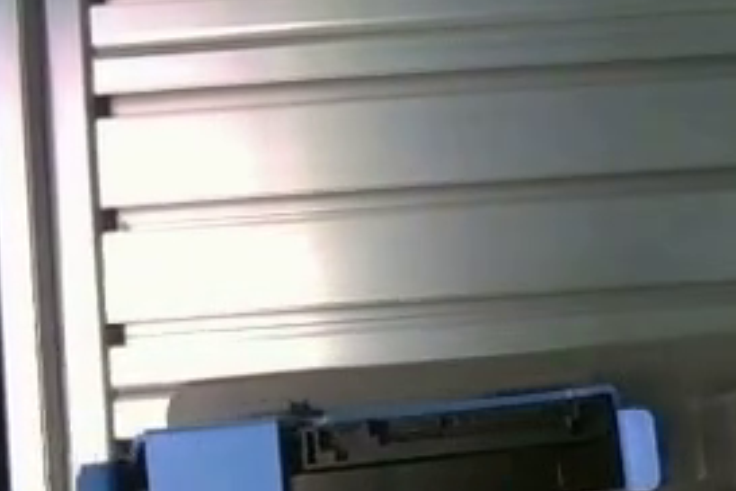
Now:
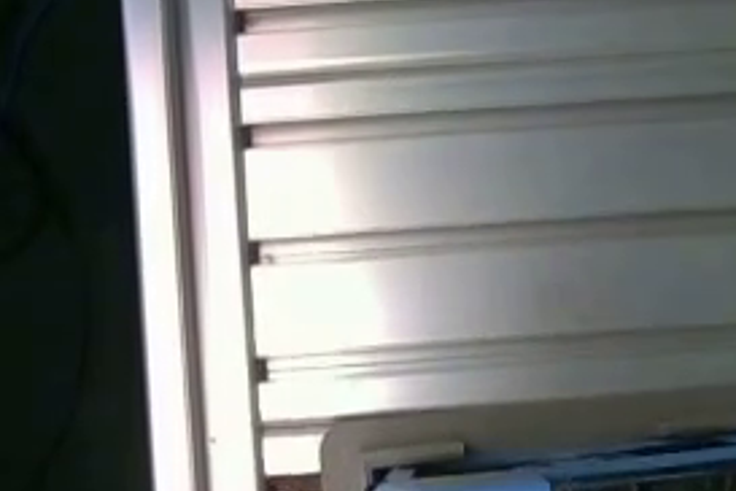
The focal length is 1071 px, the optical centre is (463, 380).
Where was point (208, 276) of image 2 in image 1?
[62, 243]
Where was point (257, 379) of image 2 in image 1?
[109, 344]
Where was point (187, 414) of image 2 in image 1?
[40, 377]
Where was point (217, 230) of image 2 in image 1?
[70, 198]
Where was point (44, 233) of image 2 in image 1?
out of view
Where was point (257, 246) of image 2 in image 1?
[113, 214]
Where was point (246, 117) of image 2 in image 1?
[100, 87]
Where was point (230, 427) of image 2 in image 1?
[81, 391]
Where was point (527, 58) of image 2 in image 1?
[375, 29]
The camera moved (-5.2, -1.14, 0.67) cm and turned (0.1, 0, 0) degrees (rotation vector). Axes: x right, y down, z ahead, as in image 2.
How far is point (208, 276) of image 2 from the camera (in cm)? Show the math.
Same point in image 1: (62, 243)
Lens distortion: small
With the camera's turn undone = (62, 243) rotated by (-0.1, 0, 0) degrees = (62, 245)
Disparity in x = 62 - 208 = -146 px
Pixels from centre = 62 - 463 = -401 px
Depth = (focal length · move right - pixels from centre · move ahead) / disparity = (1071 · (-5.2) - (-401) · 0.67) / (-146) = (-5569.2 - (-268.67)) / (-146) = -5300.53 / (-146) = 36.3 cm
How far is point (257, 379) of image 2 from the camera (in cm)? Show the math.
Same point in image 1: (109, 344)
Lens distortion: small
With the camera's turn undone = (109, 344) rotated by (-0.1, 0, 0) degrees = (109, 346)
Disparity in x = 109 - 257 = -148 px
Pixels from centre = 109 - 463 = -354 px
Depth = (focal length · move right - pixels from centre · move ahead) / disparity = (1071 · (-5.2) - (-354) · 0.67) / (-148) = (-5569.2 - (-237.18)) / (-148) = -5332.02 / (-148) = 36.0 cm
